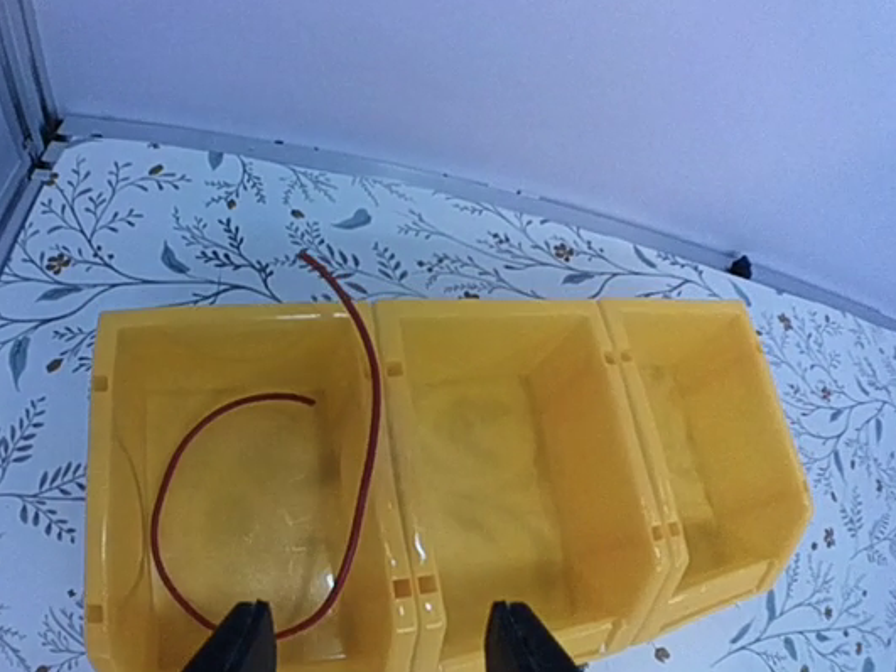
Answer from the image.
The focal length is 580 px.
Question: For the next grasp on the yellow plastic bin at <716, 441>, shift left or shift right? Reply in plain English.
Answer: right

Question: Is the yellow plastic bin at <716, 441> still farther away than 50 cm along the line the tool tip is pointing? (yes/no)
Answer: no

